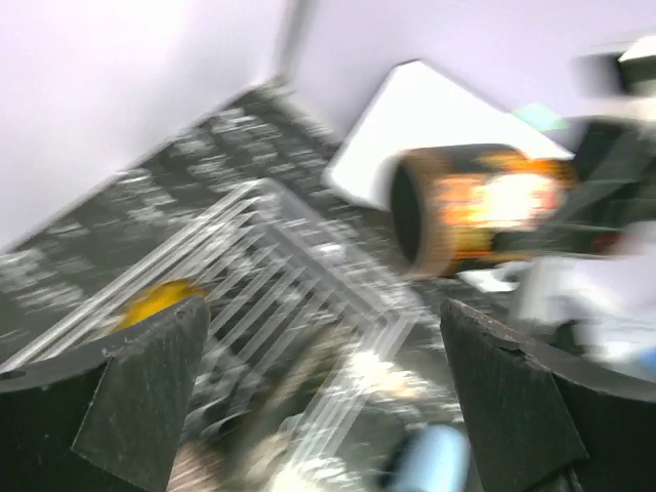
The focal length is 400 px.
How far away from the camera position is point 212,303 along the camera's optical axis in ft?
1.94

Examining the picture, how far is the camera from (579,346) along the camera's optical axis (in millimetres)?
632

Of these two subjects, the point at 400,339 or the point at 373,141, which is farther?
the point at 373,141

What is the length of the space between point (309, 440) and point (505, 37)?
737mm

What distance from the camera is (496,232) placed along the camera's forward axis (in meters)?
0.28

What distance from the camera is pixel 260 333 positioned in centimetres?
59.3

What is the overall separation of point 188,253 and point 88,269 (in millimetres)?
135

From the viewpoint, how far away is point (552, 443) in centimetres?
7.5

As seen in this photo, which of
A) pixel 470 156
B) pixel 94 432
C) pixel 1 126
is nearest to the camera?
pixel 94 432

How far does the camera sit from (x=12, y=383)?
0.06 m

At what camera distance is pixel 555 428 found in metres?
0.07

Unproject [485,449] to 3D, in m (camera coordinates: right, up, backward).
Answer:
(0.042, -0.054, -0.107)

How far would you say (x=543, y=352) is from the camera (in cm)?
9.1

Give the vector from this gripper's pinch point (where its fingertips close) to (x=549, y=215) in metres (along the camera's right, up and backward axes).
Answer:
(0.158, 0.043, -0.132)

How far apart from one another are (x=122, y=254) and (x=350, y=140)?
457 millimetres

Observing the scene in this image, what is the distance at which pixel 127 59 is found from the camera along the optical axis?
51.9 cm

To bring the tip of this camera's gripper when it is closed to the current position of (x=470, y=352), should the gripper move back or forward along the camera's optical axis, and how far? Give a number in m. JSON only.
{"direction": "back", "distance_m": 0.032}

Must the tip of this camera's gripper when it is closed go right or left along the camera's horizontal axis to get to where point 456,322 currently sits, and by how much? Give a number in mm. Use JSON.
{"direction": "right", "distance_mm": 43}

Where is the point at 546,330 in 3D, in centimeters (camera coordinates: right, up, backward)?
(43.1, -16.0, -78.6)

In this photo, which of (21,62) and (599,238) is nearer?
(599,238)

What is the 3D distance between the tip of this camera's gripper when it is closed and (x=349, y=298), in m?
0.53

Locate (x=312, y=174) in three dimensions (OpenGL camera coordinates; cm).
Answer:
(-3.4, 14.8, -78.7)

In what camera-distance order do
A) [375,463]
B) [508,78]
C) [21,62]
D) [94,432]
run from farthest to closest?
[508,78], [375,463], [21,62], [94,432]

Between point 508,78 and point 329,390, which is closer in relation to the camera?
point 329,390

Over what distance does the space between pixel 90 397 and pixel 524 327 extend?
82.8cm

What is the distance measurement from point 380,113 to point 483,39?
8.70 inches

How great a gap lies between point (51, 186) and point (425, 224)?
0.53m
